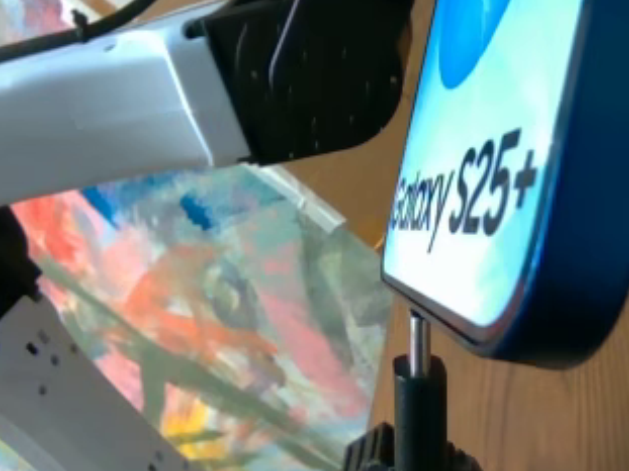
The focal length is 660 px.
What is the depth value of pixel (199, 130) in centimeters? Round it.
25
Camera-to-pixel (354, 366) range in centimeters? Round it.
112
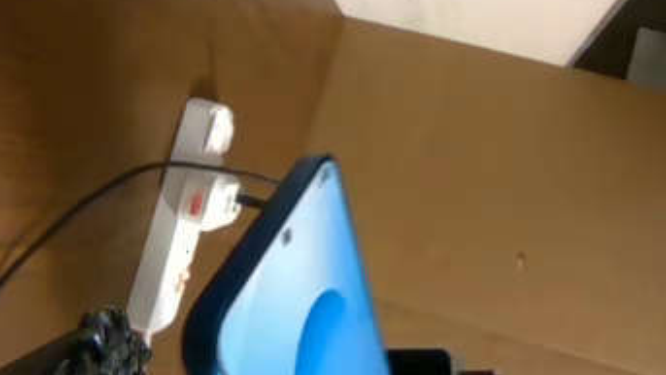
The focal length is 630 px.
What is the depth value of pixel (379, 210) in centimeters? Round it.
95
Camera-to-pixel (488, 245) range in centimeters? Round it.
91
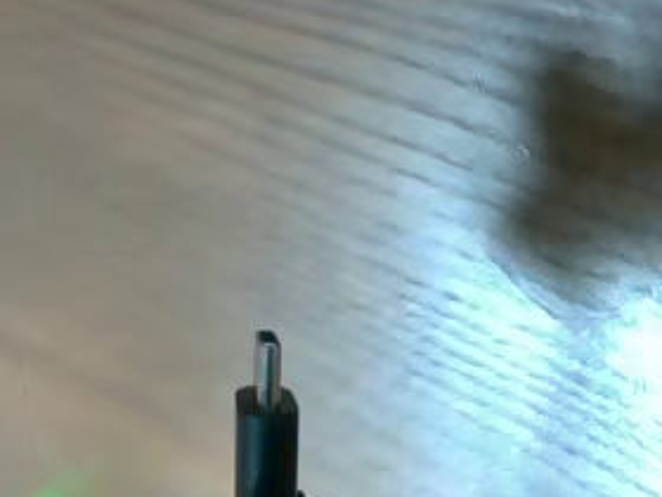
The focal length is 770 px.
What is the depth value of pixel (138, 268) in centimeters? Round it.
16
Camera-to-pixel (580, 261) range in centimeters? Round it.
11
